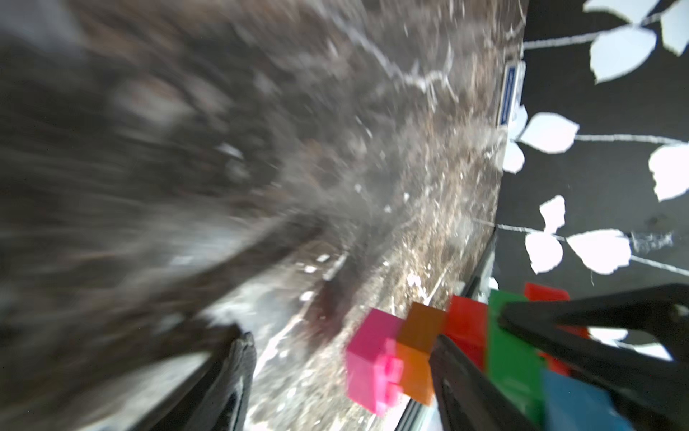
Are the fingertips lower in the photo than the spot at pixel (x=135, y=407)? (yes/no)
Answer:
no
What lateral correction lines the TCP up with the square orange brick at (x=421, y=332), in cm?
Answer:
4.2 centimeters to the right
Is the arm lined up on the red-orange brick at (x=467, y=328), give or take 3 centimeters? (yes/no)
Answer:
no
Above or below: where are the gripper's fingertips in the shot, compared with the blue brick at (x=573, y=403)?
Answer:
above
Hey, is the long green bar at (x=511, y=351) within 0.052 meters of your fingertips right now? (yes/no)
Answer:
no
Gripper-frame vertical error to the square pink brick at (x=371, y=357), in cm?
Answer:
2.0 centimeters down
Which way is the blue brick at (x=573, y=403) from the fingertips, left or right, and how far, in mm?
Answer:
84 millimeters to the right
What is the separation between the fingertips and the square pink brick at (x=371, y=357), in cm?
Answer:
2.7 centimeters
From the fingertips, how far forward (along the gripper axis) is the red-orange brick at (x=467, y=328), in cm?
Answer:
1.9 centimeters
